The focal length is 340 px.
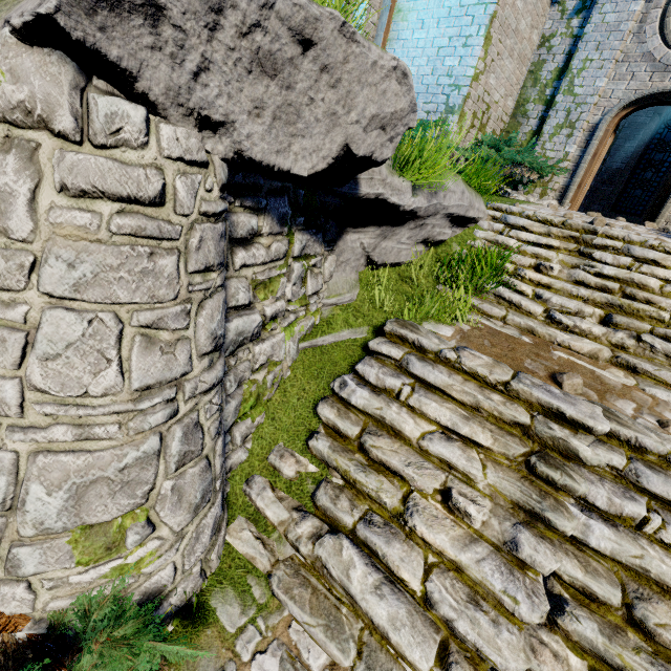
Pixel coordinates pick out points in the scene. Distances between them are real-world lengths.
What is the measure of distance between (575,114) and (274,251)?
10.1 meters

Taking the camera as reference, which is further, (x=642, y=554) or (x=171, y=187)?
(x=642, y=554)

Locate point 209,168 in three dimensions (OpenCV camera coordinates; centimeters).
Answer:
(-83, -110, 221)

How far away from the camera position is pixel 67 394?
182cm

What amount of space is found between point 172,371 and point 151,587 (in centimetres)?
153

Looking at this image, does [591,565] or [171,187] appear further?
[591,565]

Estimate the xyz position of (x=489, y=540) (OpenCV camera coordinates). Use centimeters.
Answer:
(137, 183, 299)

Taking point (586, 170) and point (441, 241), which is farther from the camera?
point (586, 170)

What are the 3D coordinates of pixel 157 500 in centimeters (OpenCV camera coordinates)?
(-118, 110, 223)

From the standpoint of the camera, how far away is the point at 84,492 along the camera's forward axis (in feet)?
6.33

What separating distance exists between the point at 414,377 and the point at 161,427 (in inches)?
114

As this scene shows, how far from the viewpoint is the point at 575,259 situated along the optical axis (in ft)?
19.3

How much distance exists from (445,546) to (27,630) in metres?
2.85

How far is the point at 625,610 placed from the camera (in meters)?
2.60

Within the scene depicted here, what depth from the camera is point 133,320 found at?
1916mm

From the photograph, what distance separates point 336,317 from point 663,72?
1000cm

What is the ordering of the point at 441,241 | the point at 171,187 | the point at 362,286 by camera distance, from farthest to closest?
1. the point at 441,241
2. the point at 362,286
3. the point at 171,187

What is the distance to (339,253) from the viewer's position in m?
4.87

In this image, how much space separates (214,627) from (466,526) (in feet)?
7.32

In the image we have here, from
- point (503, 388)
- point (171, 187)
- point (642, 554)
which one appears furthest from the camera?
point (503, 388)

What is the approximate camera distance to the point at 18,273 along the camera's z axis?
167 cm

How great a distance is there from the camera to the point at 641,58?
795 cm

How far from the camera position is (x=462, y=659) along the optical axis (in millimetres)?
2469
